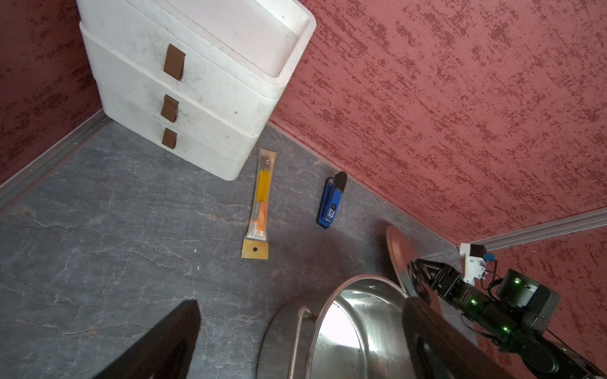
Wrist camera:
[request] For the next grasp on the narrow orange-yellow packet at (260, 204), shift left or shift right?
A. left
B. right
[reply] A
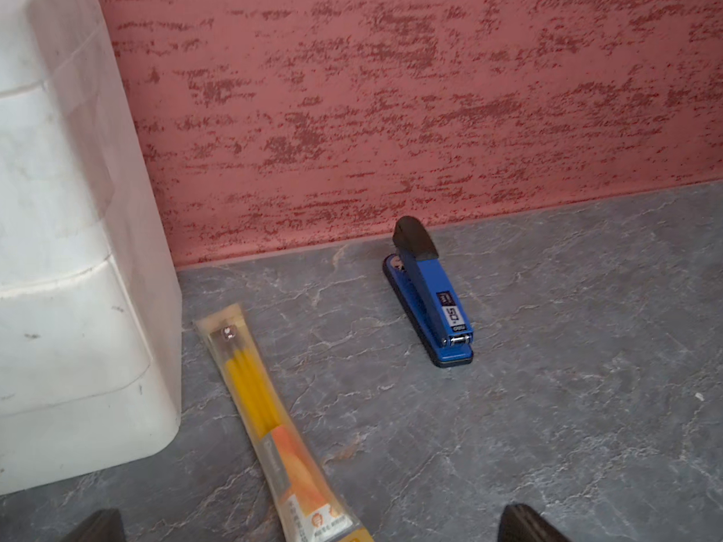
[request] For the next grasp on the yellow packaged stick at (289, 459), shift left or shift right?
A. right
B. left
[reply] B
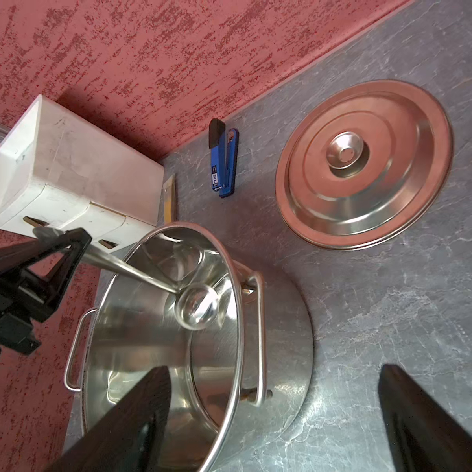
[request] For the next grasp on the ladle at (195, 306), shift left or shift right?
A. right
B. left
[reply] B
